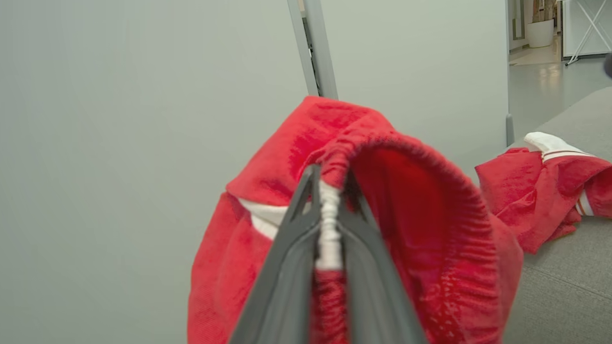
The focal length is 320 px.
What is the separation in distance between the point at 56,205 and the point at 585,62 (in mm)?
4360

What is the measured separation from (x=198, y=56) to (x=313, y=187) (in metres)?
0.579

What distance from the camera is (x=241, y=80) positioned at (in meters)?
0.634

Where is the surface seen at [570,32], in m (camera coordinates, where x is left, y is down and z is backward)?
(-2.809, -1.477, -3.063)

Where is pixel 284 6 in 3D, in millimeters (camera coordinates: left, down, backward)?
(44, -357, -659)

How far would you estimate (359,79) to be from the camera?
0.811 meters

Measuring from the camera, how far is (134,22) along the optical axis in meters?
0.511

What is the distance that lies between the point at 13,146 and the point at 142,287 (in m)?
0.312

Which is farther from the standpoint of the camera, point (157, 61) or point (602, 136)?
point (602, 136)

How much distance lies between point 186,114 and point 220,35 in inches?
6.51

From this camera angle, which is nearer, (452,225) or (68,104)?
(452,225)

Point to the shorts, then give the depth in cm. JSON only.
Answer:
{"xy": [433, 238], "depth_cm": 10.3}

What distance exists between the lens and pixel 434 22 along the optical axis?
937 millimetres

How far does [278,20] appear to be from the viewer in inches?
25.82

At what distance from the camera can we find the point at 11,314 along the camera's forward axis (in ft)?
1.593

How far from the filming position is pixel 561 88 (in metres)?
2.521

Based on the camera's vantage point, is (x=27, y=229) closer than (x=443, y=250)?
No

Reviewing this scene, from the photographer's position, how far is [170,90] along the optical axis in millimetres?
563
